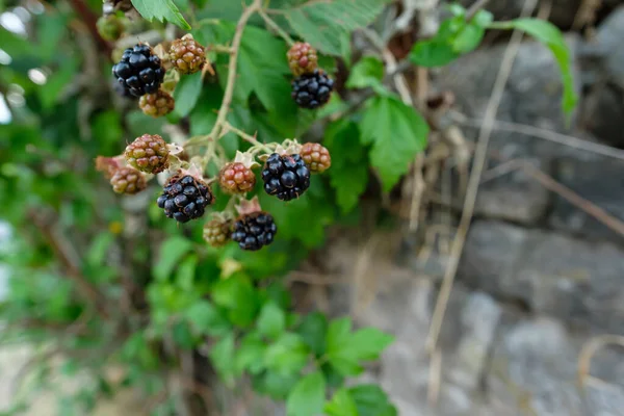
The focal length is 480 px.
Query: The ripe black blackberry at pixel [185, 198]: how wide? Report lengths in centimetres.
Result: 1.8 centimeters.
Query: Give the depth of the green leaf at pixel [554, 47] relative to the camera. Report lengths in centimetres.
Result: 22.5 centimeters.
